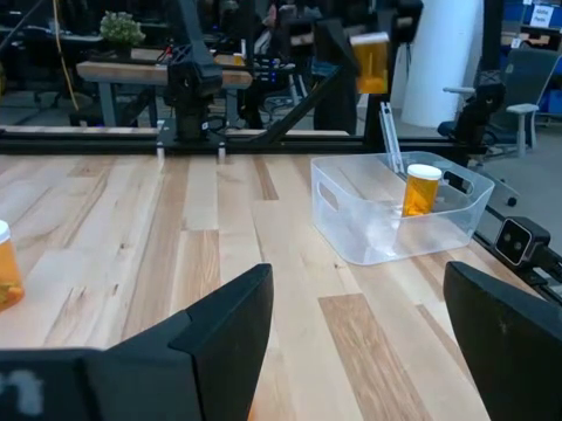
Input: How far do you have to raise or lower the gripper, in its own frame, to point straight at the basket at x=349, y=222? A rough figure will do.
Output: Down 9 centimeters
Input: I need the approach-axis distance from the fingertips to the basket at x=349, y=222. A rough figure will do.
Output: Roughly 28 centimeters
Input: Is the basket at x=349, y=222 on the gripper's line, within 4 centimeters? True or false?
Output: False
